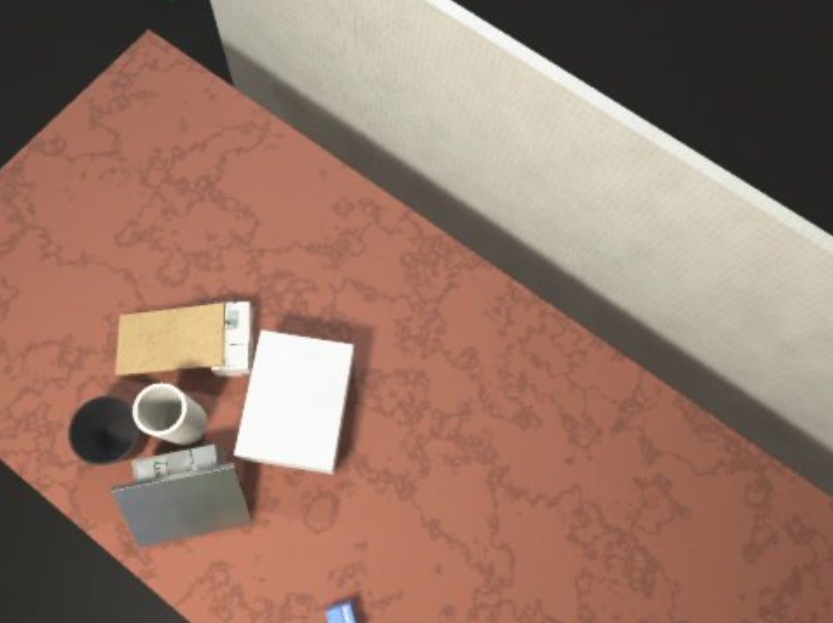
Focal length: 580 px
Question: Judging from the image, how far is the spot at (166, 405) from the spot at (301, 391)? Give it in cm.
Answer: 19.6 centimetres.

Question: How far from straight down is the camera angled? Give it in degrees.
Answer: 21°.

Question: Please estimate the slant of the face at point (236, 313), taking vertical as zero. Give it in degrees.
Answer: 90°.

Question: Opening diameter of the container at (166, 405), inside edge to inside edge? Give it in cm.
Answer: 5.6 centimetres.

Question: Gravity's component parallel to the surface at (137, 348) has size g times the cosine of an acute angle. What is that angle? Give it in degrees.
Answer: 75°.

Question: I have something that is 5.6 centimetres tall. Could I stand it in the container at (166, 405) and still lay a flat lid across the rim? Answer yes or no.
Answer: Yes.

